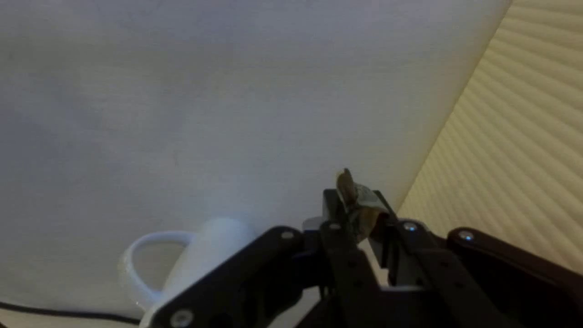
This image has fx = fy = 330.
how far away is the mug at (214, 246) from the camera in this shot Around 25.6 centimeters
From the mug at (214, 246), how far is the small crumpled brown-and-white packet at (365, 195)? Around 14.4 centimeters
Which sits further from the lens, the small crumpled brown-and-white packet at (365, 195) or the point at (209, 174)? The point at (209, 174)
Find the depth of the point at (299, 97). Around 23.5 centimeters
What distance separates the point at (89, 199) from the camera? Around 28.9 centimeters
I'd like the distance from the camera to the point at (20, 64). Around 22.8 centimeters
